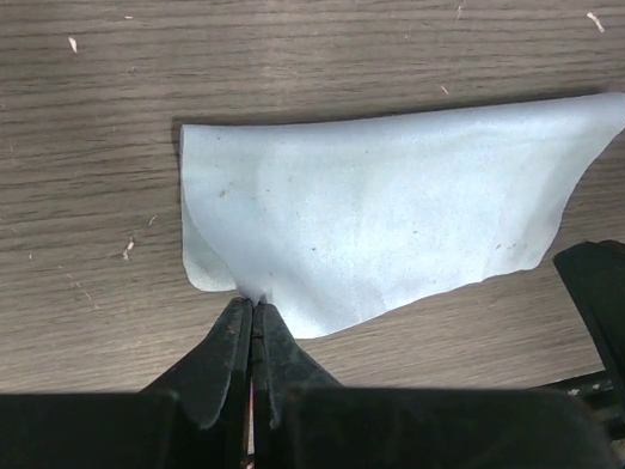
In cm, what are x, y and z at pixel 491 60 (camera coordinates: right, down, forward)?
(5.0, -4.9, 15.4)

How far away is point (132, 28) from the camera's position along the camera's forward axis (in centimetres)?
11.3

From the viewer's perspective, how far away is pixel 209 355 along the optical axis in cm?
9.9

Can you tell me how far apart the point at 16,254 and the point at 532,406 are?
0.135 meters

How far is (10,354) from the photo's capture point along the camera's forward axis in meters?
0.148

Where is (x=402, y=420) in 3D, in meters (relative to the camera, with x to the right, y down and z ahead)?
(0.006, 0.012, 0.034)

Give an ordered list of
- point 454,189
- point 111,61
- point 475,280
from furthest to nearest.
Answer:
point 475,280
point 454,189
point 111,61

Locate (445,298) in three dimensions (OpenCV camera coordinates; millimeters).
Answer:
(51, 25, 208)

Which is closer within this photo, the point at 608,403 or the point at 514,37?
the point at 514,37

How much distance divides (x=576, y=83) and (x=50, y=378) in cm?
19.1

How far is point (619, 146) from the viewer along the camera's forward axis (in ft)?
0.637

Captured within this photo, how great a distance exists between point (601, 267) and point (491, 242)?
3.5cm

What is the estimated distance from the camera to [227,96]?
13.0 cm

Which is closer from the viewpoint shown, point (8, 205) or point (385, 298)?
point (8, 205)

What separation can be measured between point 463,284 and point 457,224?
3.1cm

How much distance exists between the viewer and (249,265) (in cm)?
15.6

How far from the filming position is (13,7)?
0.102 meters

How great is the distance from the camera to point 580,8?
0.155m

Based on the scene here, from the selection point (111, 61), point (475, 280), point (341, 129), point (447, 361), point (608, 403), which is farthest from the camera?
point (608, 403)

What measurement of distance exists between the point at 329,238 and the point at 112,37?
0.280ft

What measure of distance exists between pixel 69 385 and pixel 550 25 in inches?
7.21

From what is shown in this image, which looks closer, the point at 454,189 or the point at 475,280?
the point at 454,189

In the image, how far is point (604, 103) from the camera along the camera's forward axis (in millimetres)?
172
